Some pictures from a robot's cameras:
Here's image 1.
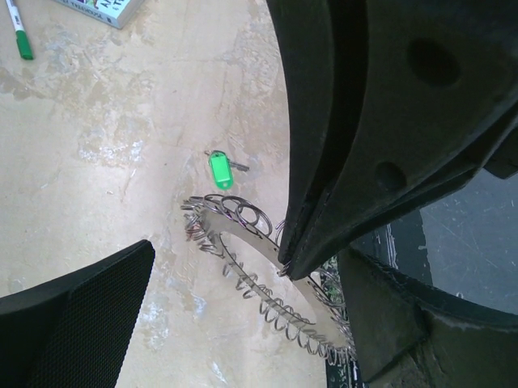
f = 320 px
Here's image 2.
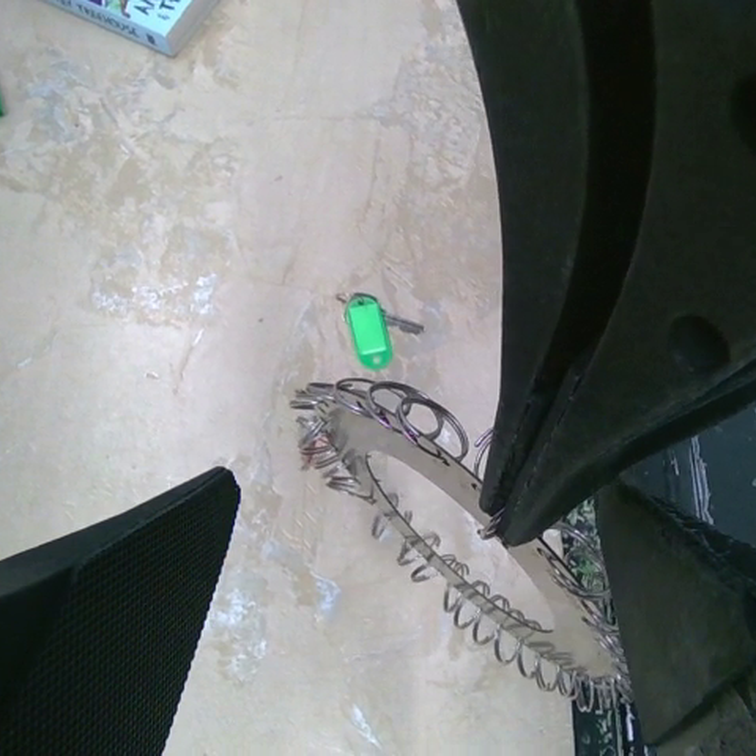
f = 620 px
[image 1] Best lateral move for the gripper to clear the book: right.
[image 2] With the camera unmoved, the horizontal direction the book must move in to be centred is right.
